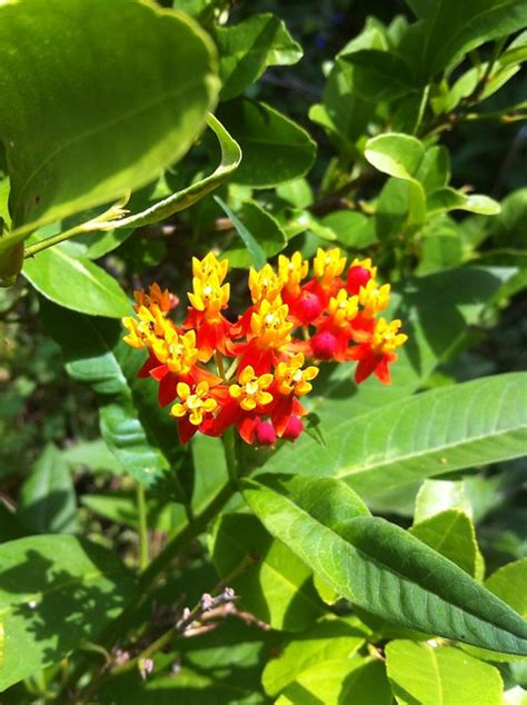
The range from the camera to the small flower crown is 225 mm.
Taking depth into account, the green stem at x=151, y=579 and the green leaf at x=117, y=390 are 45 mm apart.
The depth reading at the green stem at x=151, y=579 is 273 mm.
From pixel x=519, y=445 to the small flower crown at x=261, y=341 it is 71 mm.
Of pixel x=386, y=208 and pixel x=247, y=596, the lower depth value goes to pixel x=247, y=596.
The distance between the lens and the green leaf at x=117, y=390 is 268 mm.
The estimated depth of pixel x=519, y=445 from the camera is 260 mm.
